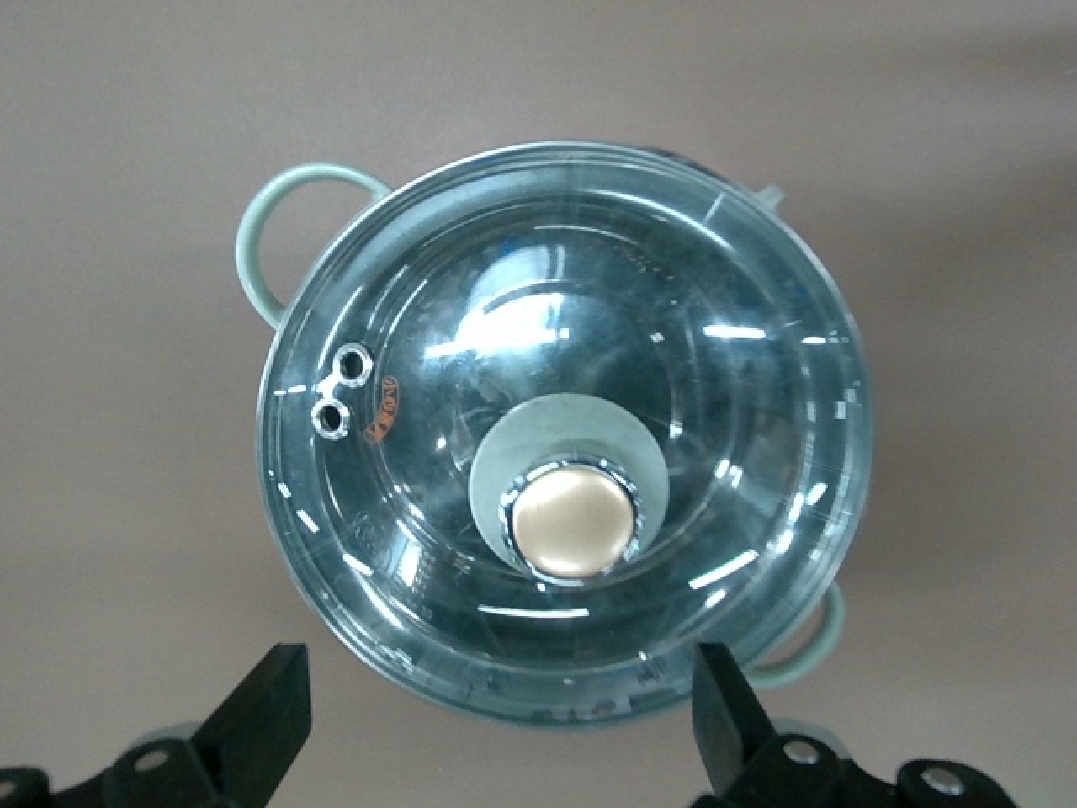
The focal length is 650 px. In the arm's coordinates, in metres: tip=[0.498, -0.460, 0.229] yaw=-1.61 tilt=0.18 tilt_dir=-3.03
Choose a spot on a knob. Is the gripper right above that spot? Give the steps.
Knob: pixel (576, 519)
Going straight down, the gripper lands at: (507, 563)
Gap right in the picture ≈ 0.022 m
Gap up in the picture ≈ 0.019 m
Picture right, in the arm's axes = (cos(yaw), sin(yaw)) = (cos(-1.61), sin(-1.61)) = (-0.039, -0.999)
Picture up, in the arm's axes = (-sin(yaw), cos(yaw)) = (0.999, -0.039)
Move = gap right · picture right + gap up · picture up = 0.022 · (-0.039, -0.999) + 0.019 · (0.999, -0.039) = (0.018, -0.023) m
New position = tip + move = (0.498, -0.460) + (0.018, -0.023) = (0.516, -0.483) m
Distance to move = √(0.018² + (-0.023)²) = 0.029 m
Lined up (within 0.02 m)? 0.029 ≥ 0.02, so no
